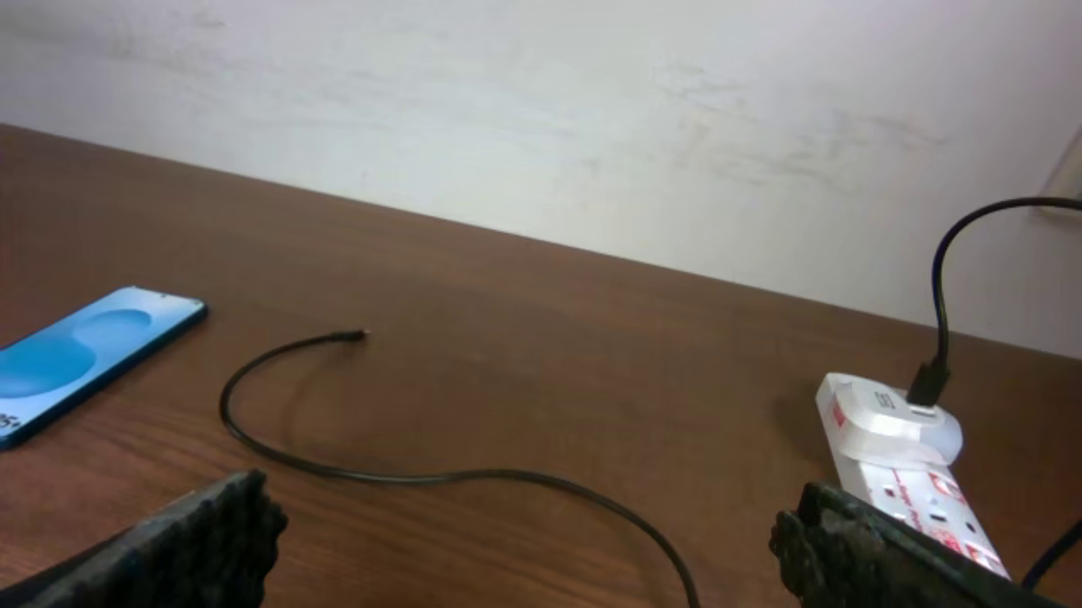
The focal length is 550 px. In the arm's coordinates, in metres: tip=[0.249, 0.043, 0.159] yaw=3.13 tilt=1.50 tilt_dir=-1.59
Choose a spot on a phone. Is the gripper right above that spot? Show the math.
Phone: pixel (58, 365)
Spot straight below the gripper: below the image
Offset right in the image ≈ -0.283 m
Offset up in the image ≈ 0.210 m
Image right, in the arm's axes = (cos(yaw), sin(yaw)) = (cos(3.13), sin(3.13)) = (-1.000, 0.012)
Image up, in the arm's axes = (-sin(yaw), cos(yaw)) = (-0.012, -1.000)
Move = offset right × image right + offset up × image up = -0.283 × (-1.000, 0.012) + 0.210 × (-0.012, -1.000) = (0.280, -0.213) m
Target = tip + move = (0.249, 0.043) + (0.280, -0.213) = (0.529, -0.170) m
Distance to move = √(0.280² + (-0.213)²) = 0.352 m
Lined up (within 0.02 m)? 0.352 ≥ 0.02, so no
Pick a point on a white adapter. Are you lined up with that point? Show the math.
White adapter: pixel (891, 438)
Spot straight below the gripper: below the image
Offset right in the image ≈ 0.227 m
Offset up in the image ≈ 0.181 m
Image right, in the arm's axes = (cos(yaw), sin(yaw)) = (cos(3.13), sin(3.13)) = (-1.000, 0.012)
Image up, in the arm's axes = (-sin(yaw), cos(yaw)) = (-0.012, -1.000)
Move = offset right × image right + offset up × image up = 0.227 × (-1.000, 0.012) + 0.181 × (-0.012, -1.000) = (-0.229, -0.178) m
Target = tip + move = (0.249, 0.043) + (-0.229, -0.178) = (0.020, -0.135) m
Distance to move = √((-0.229)² + (-0.178)²) = 0.290 m
Lined up (within 0.02 m)? 0.290 ≥ 0.02, so no
